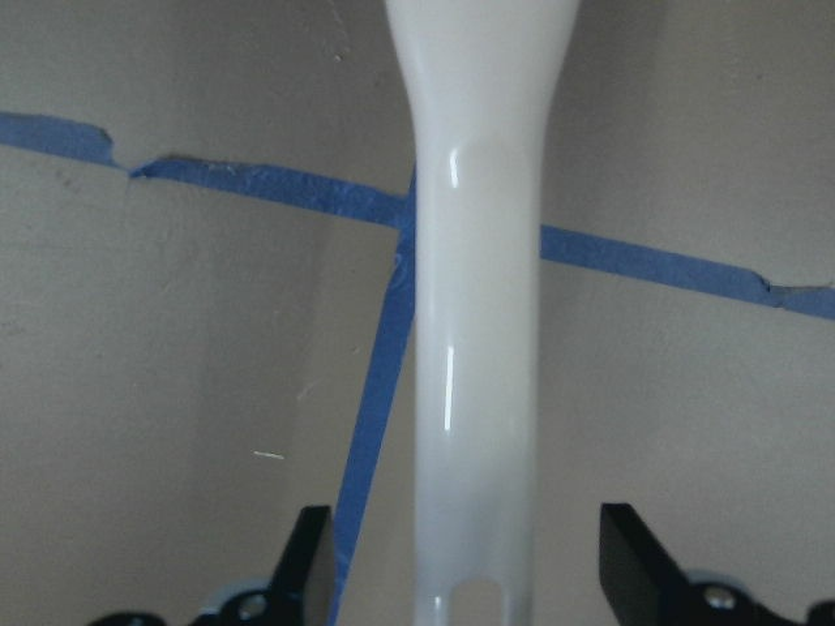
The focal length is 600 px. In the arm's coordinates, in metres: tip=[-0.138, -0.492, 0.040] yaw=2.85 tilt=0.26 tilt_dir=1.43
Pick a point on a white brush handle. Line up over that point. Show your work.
White brush handle: pixel (479, 59)
Where the gripper would land: (451, 446)
Gap right in the image ≈ 0.000 m
Gap up in the image ≈ 0.116 m
Image right, in the arm's axes = (cos(yaw), sin(yaw)) = (cos(2.85), sin(2.85)) = (-0.958, 0.287)
Image up, in the arm's axes = (-sin(yaw), cos(yaw)) = (-0.287, -0.958)
Move = gap right × image right + gap up × image up = 0.000 × (-0.958, 0.287) + 0.116 × (-0.287, -0.958) = (-0.033, -0.111) m
Target = tip + move = (-0.138, -0.492) + (-0.033, -0.111) = (-0.171, -0.603) m
Length of the move = √((-0.033)² + (-0.111)²) = 0.116 m
Lined up to begin with (within 0.02 m)? 0.116 ≥ 0.02, so no
